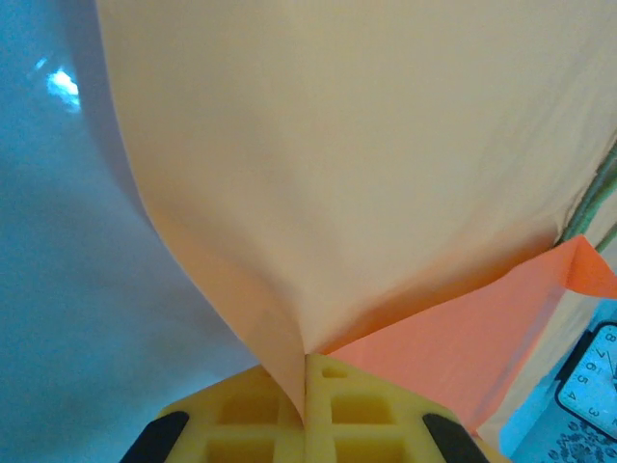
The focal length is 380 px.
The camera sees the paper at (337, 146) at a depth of 9 cm.
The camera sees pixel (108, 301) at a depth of 7 cm.
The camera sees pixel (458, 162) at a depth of 13 cm.
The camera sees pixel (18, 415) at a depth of 7 cm.
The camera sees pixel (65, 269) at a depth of 6 cm.
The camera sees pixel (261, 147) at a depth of 8 cm.
